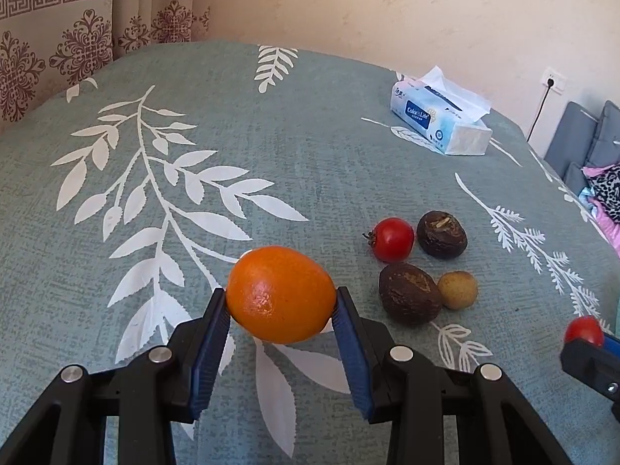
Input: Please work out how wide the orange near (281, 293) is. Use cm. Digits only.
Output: 4
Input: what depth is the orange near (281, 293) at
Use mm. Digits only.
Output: 102
